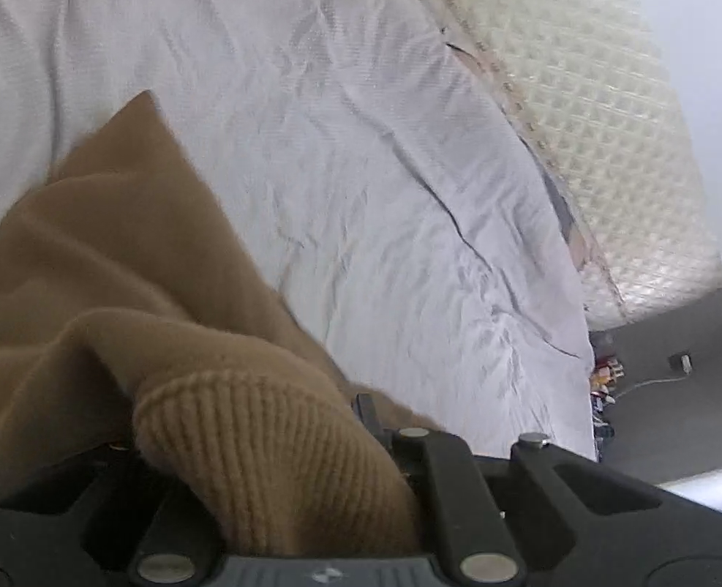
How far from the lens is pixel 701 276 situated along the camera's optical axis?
1.499m

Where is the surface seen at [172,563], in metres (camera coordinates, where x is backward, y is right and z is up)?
(-0.061, -0.024, -0.035)

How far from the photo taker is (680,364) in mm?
1812

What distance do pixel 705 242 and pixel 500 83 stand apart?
81.5 cm

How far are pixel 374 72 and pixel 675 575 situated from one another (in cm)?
83.9

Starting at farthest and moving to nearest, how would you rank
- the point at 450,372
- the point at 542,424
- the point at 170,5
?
1. the point at 542,424
2. the point at 450,372
3. the point at 170,5

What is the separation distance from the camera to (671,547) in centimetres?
6.0

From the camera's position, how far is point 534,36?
1084 millimetres

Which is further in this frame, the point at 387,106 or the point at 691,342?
the point at 691,342

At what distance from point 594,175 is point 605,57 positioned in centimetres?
32.1

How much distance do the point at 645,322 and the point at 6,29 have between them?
186.6 centimetres

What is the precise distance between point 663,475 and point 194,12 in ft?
6.452

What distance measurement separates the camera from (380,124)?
2.699ft

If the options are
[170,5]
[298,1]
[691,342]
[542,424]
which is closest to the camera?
[170,5]

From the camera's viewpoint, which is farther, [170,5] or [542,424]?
[542,424]

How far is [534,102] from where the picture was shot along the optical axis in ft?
3.924

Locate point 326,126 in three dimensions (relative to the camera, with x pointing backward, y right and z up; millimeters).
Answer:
(-738, -46, 230)

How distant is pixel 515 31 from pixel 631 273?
82.3 centimetres

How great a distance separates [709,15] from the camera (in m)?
1.033

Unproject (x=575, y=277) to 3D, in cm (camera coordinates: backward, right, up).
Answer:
(-118.0, 48.4, 3.5)

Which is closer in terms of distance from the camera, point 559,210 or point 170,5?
point 170,5

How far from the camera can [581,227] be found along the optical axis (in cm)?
142.4

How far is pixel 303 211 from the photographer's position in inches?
25.69
